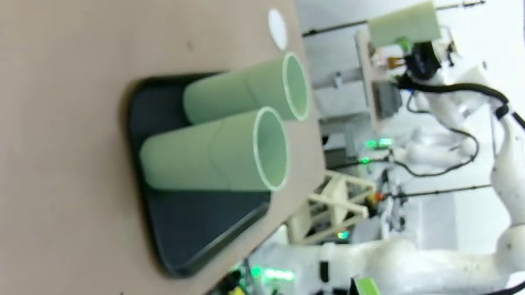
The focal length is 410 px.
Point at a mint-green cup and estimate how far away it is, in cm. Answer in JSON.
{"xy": [233, 153], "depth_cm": 39.4}
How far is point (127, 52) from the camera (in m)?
0.480
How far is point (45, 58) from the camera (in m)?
0.376
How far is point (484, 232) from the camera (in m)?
2.425
